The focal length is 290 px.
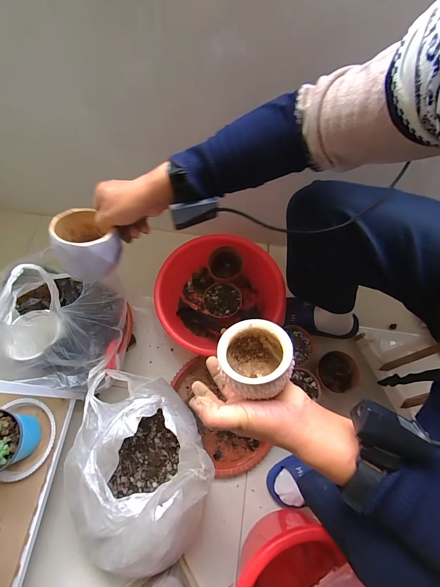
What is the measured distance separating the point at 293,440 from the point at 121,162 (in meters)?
1.19

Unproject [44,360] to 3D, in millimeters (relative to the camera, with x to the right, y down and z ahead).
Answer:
(-365, 140, 609)

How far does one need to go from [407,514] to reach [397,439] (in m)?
0.07

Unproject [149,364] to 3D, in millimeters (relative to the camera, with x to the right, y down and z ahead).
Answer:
(-206, 206, 850)

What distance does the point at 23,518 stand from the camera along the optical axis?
24.56 inches

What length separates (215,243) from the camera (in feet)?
2.92

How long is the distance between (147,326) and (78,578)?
23.50 inches

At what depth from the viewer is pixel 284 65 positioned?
102.9 centimetres

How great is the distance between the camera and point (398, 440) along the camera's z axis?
0.28 meters

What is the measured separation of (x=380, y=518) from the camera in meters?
0.28

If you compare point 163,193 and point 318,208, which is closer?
point 163,193

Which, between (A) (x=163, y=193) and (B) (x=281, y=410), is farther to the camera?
(A) (x=163, y=193)

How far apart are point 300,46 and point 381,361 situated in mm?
1071

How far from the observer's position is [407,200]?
0.49 metres

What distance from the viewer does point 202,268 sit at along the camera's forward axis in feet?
3.11

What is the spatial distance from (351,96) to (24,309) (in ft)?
2.35

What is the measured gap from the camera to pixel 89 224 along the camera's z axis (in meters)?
0.52

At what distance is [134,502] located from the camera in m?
0.58

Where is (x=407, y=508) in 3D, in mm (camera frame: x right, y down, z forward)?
(172, 197, 268)

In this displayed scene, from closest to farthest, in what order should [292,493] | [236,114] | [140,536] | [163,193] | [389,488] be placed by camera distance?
[389,488] → [163,193] → [140,536] → [292,493] → [236,114]

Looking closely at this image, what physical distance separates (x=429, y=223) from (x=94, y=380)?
0.70m

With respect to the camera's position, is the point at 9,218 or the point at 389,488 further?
the point at 9,218

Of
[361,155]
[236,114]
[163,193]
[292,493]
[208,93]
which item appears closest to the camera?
[361,155]
